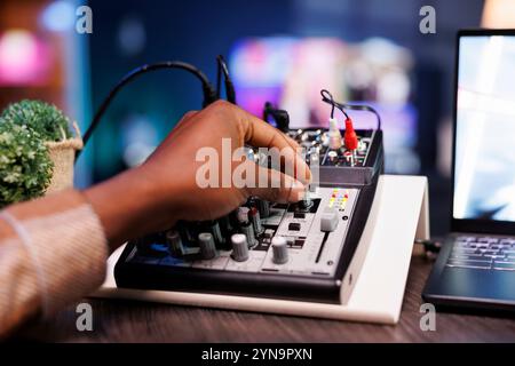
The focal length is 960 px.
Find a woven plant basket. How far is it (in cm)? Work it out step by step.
Position in the image: (63, 160)
Edges: (55, 191), (73, 122)
Size in pixels = sqrt((73 - 55)^2 + (191 - 122)^2) = 71 px
Real size ≈ 7.1 cm
Depth = focal length * real size / size in pixels = 960 * 7.1 / 71 = 96.0 cm
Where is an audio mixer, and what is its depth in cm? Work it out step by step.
Position in the image: (270, 233)
Edges: (119, 286), (382, 167)
Size in pixels = sqrt((382 - 119)^2 + (286 - 167)^2) = 289 px
Real size ≈ 24.4 cm
Depth = focal length * real size / size in pixels = 960 * 24.4 / 289 = 81.1 cm
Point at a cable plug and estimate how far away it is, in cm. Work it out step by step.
Position in the image: (350, 136)
Edges: (348, 118), (351, 150)
Size in pixels = sqrt((351 - 348)^2 + (150 - 118)^2) = 32 px
Real size ≈ 3.1 cm
Depth = focal length * real size / size in pixels = 960 * 3.1 / 32 = 93.0 cm
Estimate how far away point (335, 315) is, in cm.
76.7
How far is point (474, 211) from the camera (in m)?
0.922
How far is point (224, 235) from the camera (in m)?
0.827
